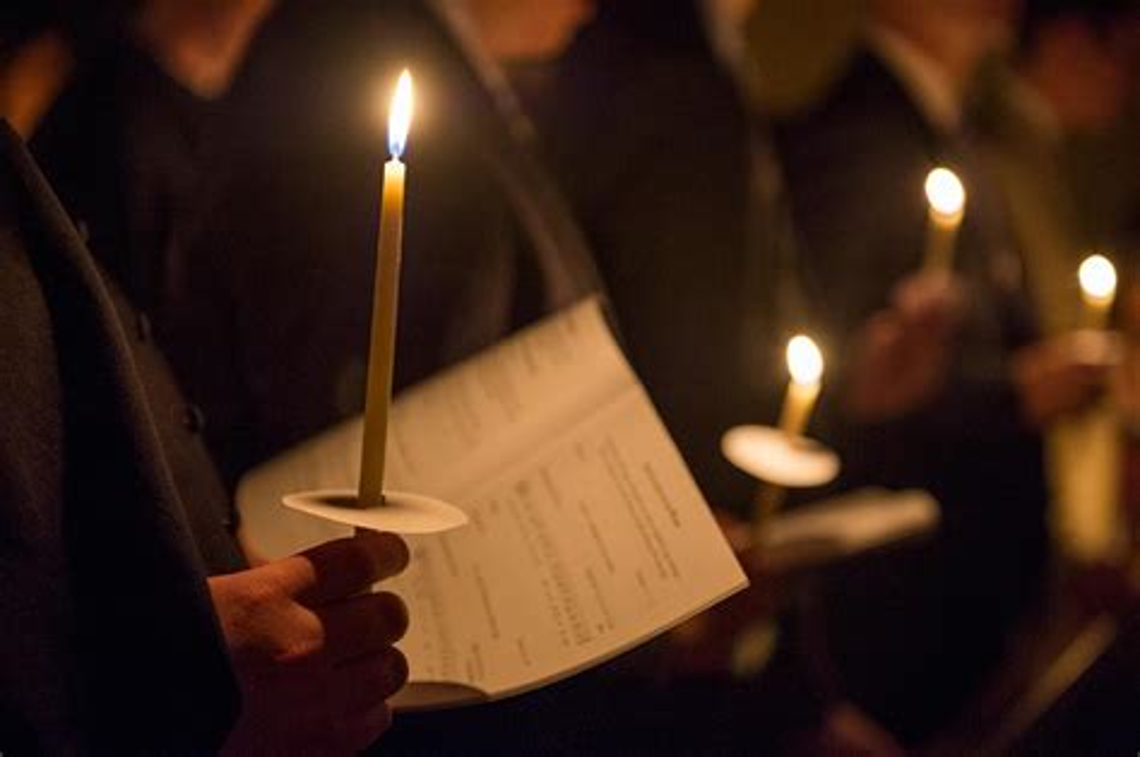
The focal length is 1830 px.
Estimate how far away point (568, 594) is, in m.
0.843
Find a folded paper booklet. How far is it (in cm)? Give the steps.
Location: (527, 508)
Opposite edges: (239, 498), (720, 532)
Apparent size = √((720 - 239)² + (532 - 498)²) = 482 px
Real size ≈ 23.2 cm
Depth = focal length · real size / apparent size = 1830 · 23.2 / 482 = 88.1 cm
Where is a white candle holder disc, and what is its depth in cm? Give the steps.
Location: (383, 515)
Opposite edges: (282, 501), (465, 520)
Apparent size = √((465 - 282)² + (520 - 501)²) = 184 px
Real size ≈ 7.8 cm
Depth = focal length · real size / apparent size = 1830 · 7.8 / 184 = 77.6 cm
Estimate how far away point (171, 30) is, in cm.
108.2
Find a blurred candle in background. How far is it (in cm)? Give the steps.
Location: (943, 217)
Opposite edges: (939, 270), (946, 169)
Apparent size = √((946 - 939)² + (270 - 169)²) = 101 px
Real size ≈ 7.5 cm
Depth = focal length · real size / apparent size = 1830 · 7.5 / 101 = 135.9 cm
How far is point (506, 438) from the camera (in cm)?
93.0
